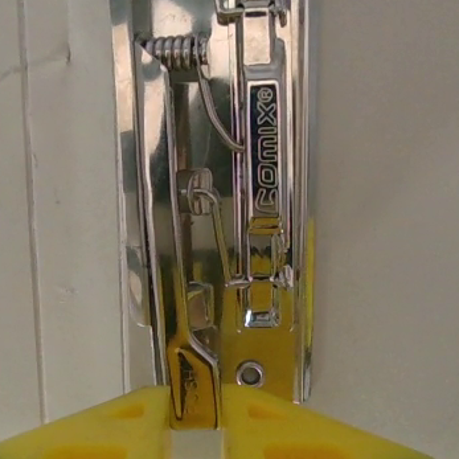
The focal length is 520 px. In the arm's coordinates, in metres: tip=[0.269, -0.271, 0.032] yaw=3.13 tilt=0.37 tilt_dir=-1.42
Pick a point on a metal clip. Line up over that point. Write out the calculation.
Metal clip: pixel (267, 166)
Going straight down, the gripper lands at: (197, 399)
Error right in the picture ~ 0.013 m
Error up in the picture ~ 0.044 m
Picture right, in the arm's axes = (cos(yaw), sin(yaw)) = (cos(3.13), sin(3.13)) = (-1.000, 0.012)
Picture up, in the arm's axes = (-sin(yaw), cos(yaw)) = (-0.012, -1.000)
Move = error right * picture right + error up * picture up = 0.013 * (-1.000, 0.012) + 0.044 * (-0.012, -1.000) = (-0.014, -0.044) m
Goal = tip + move = (0.269, -0.271) + (-0.014, -0.044) = (0.255, -0.315) m
Distance to move = sqrt((-0.014)**2 + (-0.044)**2) = 0.046 m
Lined up before moving (within 0.02 m)? 0.046 >= 0.02, so no
